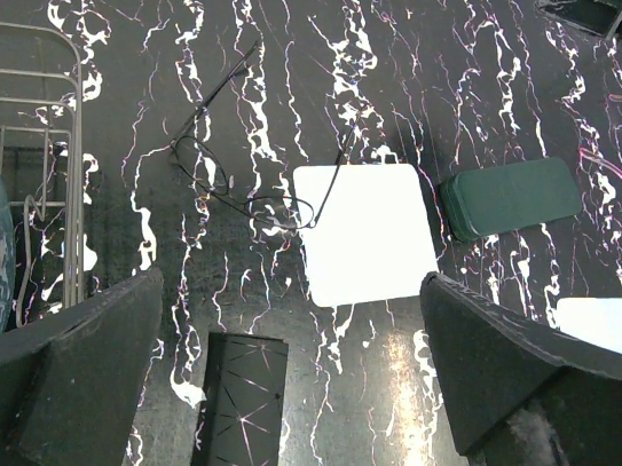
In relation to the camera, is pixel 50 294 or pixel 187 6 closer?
pixel 50 294

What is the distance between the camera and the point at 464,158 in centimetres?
50.5

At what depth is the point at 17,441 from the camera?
72 mm

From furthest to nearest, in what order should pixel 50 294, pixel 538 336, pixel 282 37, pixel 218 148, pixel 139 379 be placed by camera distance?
pixel 282 37
pixel 218 148
pixel 50 294
pixel 139 379
pixel 538 336

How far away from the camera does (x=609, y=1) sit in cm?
37.1

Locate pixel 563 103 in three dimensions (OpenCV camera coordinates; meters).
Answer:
(0.329, -0.170, 0.587)

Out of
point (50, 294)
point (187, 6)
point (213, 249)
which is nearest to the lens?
point (50, 294)

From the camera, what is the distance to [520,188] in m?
0.481

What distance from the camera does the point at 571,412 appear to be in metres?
0.071

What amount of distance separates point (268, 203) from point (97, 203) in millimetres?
145

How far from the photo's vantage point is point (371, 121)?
47.3 cm

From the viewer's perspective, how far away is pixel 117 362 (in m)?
0.111

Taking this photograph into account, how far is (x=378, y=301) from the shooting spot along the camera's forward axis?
42.3 centimetres

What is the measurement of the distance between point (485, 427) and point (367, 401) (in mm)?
310

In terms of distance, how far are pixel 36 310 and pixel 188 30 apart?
0.948ft

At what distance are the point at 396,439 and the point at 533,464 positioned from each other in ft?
1.128

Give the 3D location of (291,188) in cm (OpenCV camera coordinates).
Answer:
(-1.9, -4.2, 42.2)

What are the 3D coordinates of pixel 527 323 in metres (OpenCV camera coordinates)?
(0.048, 0.020, 0.101)

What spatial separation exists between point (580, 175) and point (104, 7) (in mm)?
568

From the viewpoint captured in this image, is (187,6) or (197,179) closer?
(197,179)

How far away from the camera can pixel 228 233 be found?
390 mm

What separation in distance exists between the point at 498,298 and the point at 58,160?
437 mm

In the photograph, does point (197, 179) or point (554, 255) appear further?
point (554, 255)
